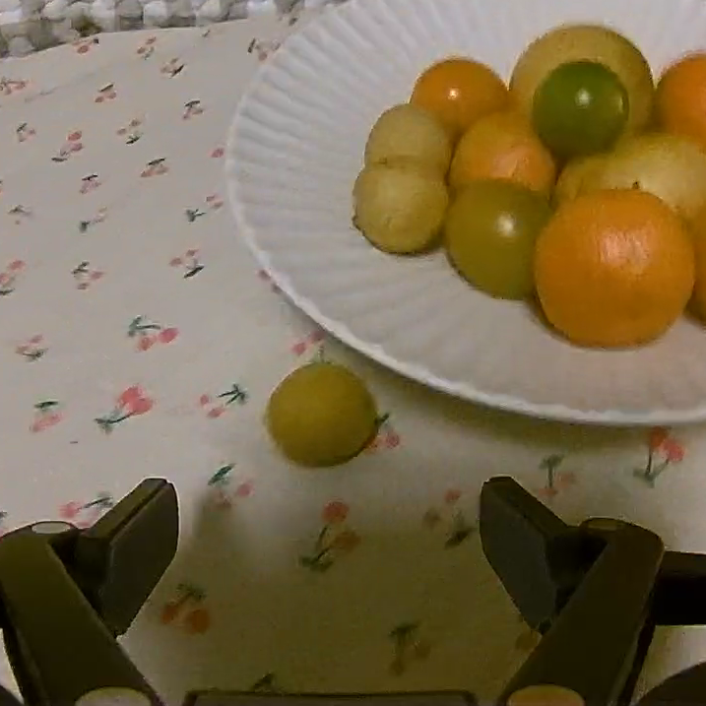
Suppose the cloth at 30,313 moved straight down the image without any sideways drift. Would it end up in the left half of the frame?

Yes.

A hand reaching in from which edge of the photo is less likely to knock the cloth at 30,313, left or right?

Right.

